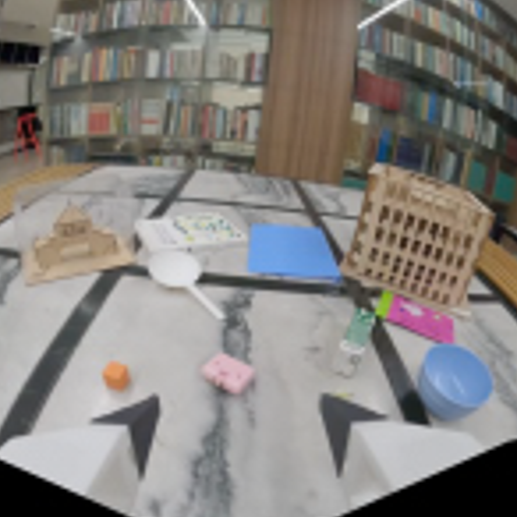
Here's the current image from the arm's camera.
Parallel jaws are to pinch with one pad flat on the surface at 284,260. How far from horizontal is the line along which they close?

89°

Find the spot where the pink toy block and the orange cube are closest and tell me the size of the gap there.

10.6 centimeters

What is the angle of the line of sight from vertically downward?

64°

